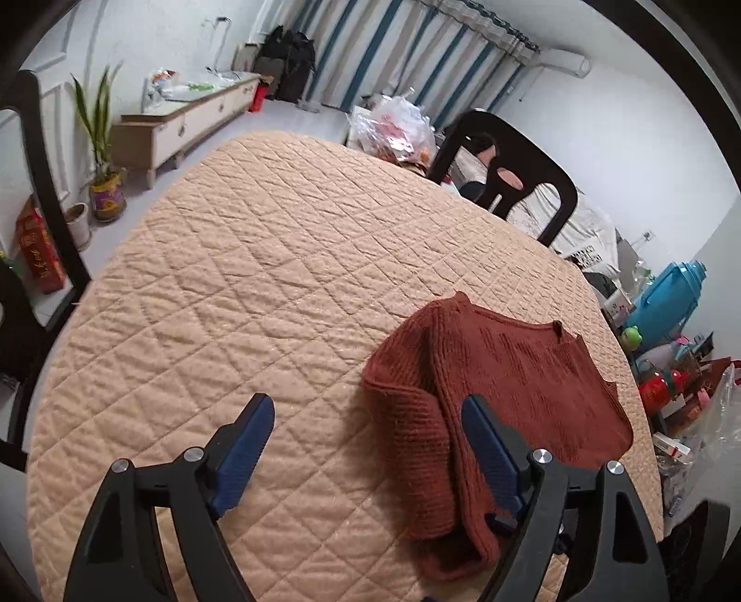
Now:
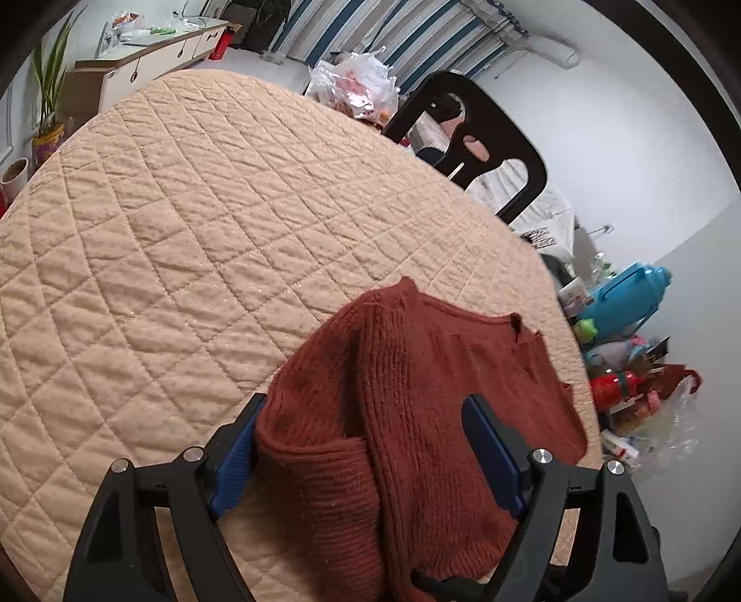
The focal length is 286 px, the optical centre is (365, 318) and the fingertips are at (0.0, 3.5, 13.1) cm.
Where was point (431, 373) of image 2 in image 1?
[484, 358]
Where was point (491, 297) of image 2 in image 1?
[533, 309]
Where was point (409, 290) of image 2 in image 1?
[463, 300]
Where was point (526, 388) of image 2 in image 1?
[569, 381]
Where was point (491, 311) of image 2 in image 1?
[534, 320]
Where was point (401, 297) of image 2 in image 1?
[456, 305]
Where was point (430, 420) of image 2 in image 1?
[486, 391]
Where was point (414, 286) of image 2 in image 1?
[466, 298]
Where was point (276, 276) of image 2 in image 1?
[365, 292]
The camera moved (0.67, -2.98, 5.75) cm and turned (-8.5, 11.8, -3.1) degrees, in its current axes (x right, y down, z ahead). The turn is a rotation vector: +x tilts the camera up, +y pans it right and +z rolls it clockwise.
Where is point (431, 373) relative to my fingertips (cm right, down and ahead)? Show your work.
Match in image 1: (484, 358)
Lens distortion: small
Corrected for the turn = (484, 358) rotated by (8.5, -11.8, 3.1) degrees = (418, 318)
Parallax in y = 318 - 373 = -55 px
Pixels from centre = 318 - 318 = 0 px
Depth = (focal length × move down - pixels from centre × move ahead) / parallax = (286 × (-2.98) - 0 × 5.75) / (-55) = (-852.28 - 0) / (-55) = -852.28 / (-55) = 15.5 cm
Right of the camera = (x - centre x) × depth / focal length = (431 - 365) × 15.5 / 286 = 3.6 cm
Down from the camera = (y - centre y) × depth / focal length = (373 - 318) × 15.5 / 286 = 3.0 cm
Offset = (right, down, depth) - fingertips = (3.6, 3.0, 15.5) - (0.0, 3.5, 13.1) = (3.6, -0.5, 2.4) cm
Between the fingers? no
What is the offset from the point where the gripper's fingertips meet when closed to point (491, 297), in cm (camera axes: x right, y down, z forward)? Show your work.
Match in image 1: (533, 309)
Lens distortion: too large to triangulate
Estimated depth ≈ 31.0 cm
Right of the camera ≈ 14.7 cm
Down from the camera ≈ -2.4 cm
Offset = (right, down, depth) - fingertips = (14.7, -2.4, 31.0) - (0.0, 3.5, 13.1) = (14.7, -5.9, 17.9) cm
Between the fingers? no
